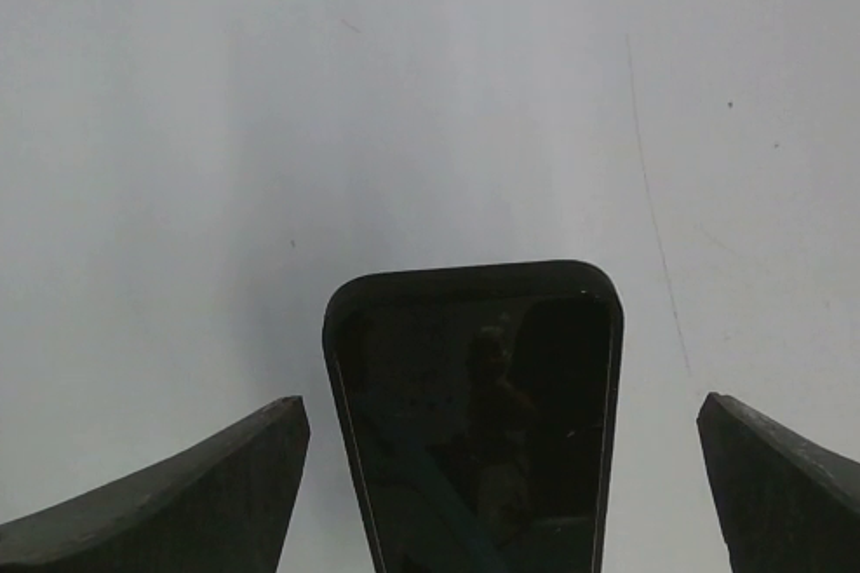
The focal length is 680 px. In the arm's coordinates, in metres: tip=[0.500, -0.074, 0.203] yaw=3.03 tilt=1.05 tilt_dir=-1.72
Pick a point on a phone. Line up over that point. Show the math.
Phone: pixel (476, 373)
Where the gripper would land: (498, 404)
Error right in the image ≈ -0.006 m
Error up in the image ≈ 0.007 m
Image right, in the arm's axes = (cos(yaw), sin(yaw)) = (cos(3.03), sin(3.03)) = (-0.994, 0.111)
Image up, in the arm's axes = (-sin(yaw), cos(yaw)) = (-0.111, -0.994)
Move = error right × image right + error up × image up = -0.006 × (-0.994, 0.111) + 0.007 × (-0.111, -0.994) = (0.005, -0.008) m
New position = tip + move = (0.500, -0.074) + (0.005, -0.008) = (0.505, -0.082) m
Distance to move = √(0.005² + (-0.008)²) = 0.009 m
Lined up already (within 0.02 m)? 0.009 < 0.02, so yes
